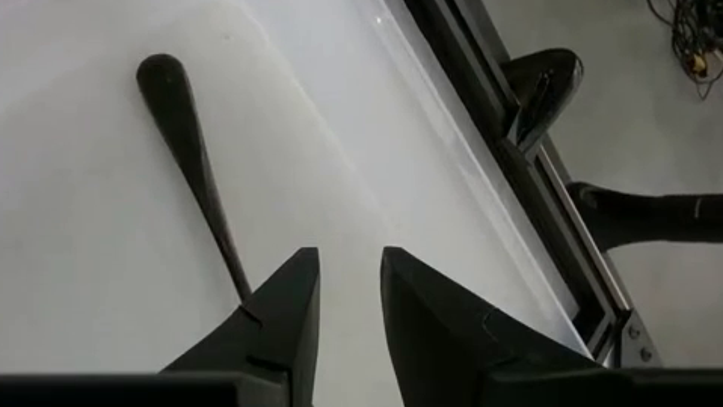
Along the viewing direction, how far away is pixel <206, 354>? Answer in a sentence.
Pixel <206, 354> sits about 6.0 centimetres away.
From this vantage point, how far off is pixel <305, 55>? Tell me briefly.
Close to 23.0 centimetres.
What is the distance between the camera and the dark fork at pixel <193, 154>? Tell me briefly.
About 19.7 centimetres from the camera.
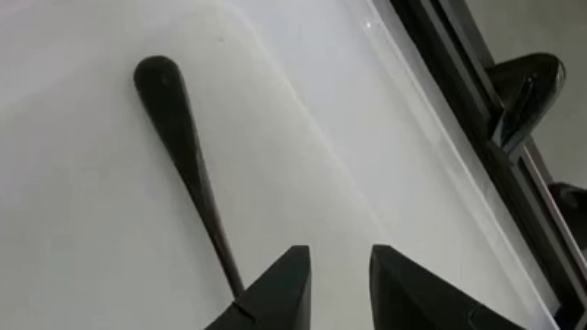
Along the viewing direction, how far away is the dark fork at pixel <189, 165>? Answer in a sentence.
The dark fork at pixel <189, 165> sits about 20.4 centimetres away.
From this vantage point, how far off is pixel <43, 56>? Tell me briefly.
Close to 18.5 centimetres.
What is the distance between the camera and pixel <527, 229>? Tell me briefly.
About 29.6 centimetres from the camera.
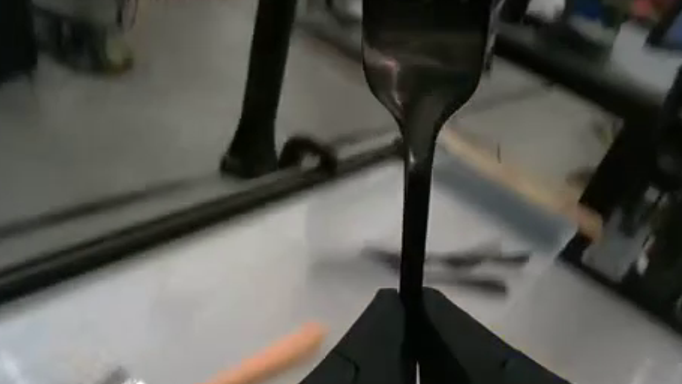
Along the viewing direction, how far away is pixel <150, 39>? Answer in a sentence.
Pixel <150, 39> sits about 304.1 centimetres away.
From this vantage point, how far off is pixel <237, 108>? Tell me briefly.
Close to 258.2 centimetres.
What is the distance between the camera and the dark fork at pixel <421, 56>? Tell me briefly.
About 9.4 centimetres from the camera.
